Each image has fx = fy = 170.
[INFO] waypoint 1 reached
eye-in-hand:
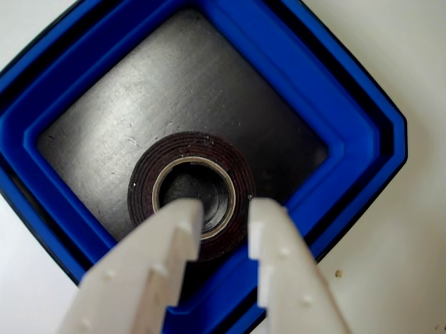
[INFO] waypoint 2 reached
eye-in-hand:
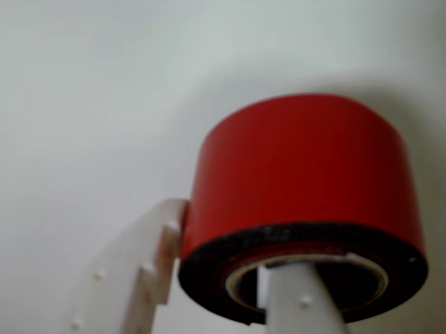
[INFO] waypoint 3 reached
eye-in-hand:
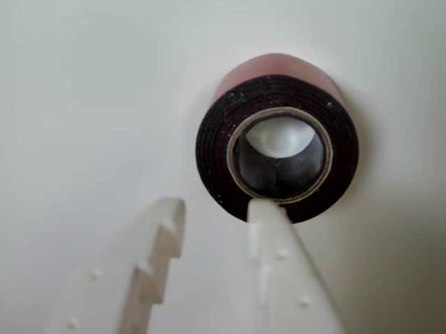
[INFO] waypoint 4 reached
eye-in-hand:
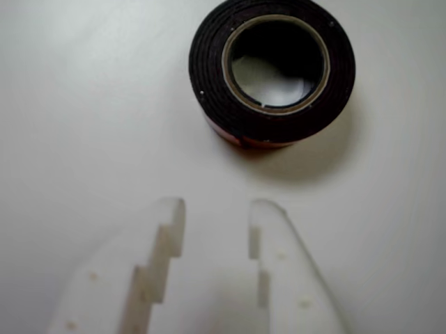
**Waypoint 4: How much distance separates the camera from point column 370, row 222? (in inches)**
6.9 in.

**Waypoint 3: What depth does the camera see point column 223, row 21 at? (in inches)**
4.8 in.

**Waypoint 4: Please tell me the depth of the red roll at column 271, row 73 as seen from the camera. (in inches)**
7.3 in.

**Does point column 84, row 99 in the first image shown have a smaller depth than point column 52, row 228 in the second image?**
Yes.

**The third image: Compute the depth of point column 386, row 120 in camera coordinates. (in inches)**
5.0 in.

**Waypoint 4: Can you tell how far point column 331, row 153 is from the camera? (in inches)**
7.2 in.

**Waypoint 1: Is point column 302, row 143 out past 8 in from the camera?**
No.

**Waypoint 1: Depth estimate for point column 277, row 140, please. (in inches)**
5.7 in.

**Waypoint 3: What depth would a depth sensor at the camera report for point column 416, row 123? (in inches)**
5.0 in.

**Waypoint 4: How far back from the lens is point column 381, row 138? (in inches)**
7.2 in.

